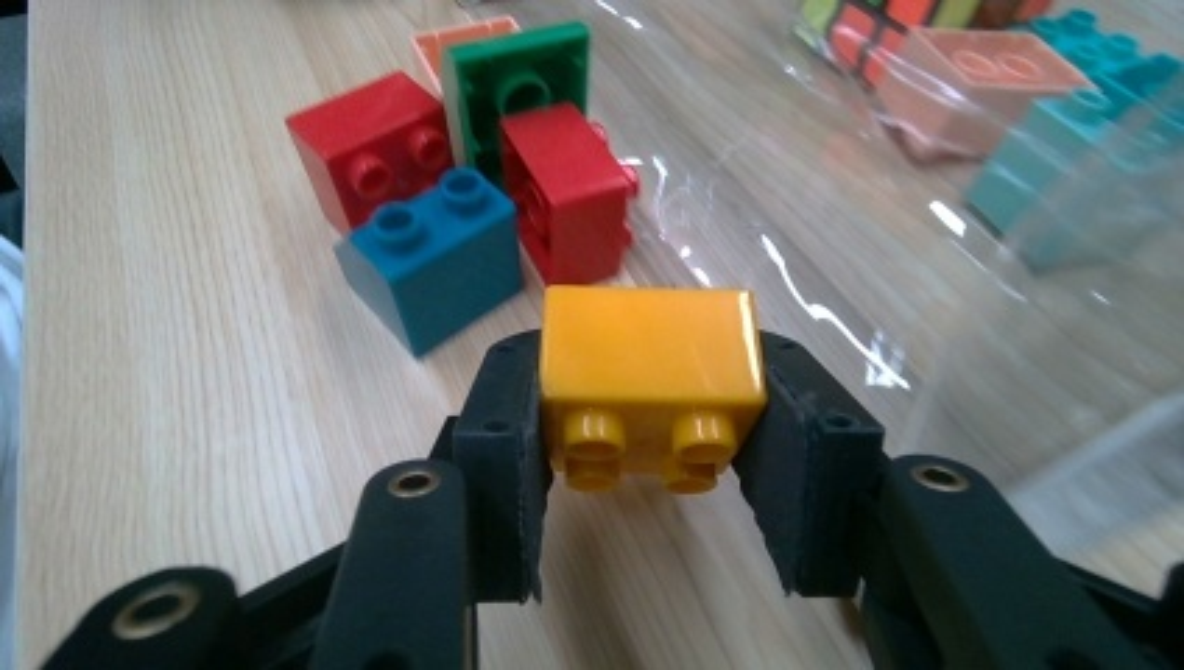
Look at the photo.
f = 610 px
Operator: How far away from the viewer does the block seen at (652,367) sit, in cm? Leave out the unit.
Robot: 7.8
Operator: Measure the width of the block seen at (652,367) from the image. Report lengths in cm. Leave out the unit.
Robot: 2.8
